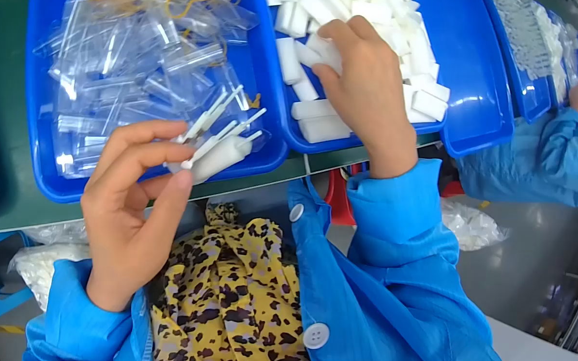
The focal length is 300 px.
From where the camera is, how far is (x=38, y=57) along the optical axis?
0.619ft

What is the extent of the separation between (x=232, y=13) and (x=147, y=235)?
0.742 feet

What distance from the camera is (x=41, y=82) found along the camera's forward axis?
194mm

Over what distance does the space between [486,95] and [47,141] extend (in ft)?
2.170

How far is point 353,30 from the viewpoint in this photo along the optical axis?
24.7 cm

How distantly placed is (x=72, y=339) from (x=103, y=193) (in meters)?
0.151

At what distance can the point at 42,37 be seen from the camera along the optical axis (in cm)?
19.1

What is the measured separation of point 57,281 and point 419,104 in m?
0.439

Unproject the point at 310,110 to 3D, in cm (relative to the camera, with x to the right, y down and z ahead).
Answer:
(2.3, -7.0, 29.4)

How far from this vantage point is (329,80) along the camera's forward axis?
267mm

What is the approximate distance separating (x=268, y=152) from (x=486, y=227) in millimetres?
944

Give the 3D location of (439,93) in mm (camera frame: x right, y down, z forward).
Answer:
(201, -104, 341)

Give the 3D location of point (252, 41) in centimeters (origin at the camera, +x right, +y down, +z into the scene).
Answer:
(-3.3, -14.1, 28.0)

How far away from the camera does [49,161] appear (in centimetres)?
21.3

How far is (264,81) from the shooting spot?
0.916ft

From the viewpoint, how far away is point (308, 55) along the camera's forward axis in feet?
0.980

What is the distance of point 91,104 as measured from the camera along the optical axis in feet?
0.709
